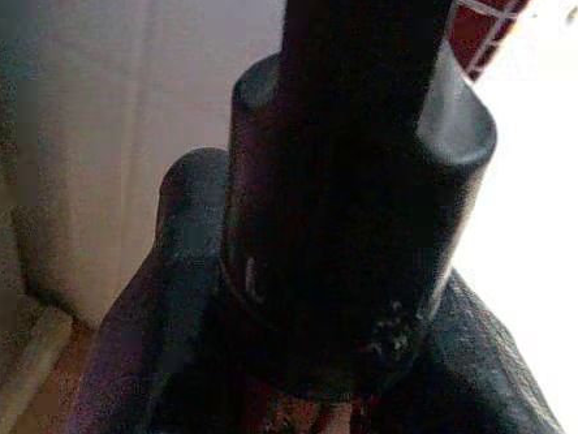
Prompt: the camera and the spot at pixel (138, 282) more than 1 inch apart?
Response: yes

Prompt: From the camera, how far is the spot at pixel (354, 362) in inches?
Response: The spot at pixel (354, 362) sits about 2.5 inches away.

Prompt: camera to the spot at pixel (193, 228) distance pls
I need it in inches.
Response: It's about 2.8 inches away.

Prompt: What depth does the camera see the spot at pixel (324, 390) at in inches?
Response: 2.6 inches, roughly.

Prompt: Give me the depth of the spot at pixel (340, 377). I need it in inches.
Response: It's about 2.5 inches away.

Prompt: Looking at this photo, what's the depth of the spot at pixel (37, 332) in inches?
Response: It's 28.7 inches away.

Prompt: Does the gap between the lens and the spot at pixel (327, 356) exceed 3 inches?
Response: no

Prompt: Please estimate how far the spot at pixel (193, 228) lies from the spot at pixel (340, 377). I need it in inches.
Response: That's roughly 1.0 inches.

